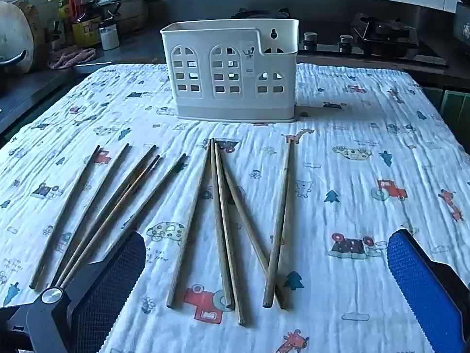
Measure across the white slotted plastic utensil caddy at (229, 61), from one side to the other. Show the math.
True span ≈ 15.7 cm
Edge pixels: (229, 19), (229, 121)
Span in pixels = 121 − 19 = 102 px
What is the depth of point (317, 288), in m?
0.227
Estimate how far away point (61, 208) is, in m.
0.298
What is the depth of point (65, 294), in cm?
6.2
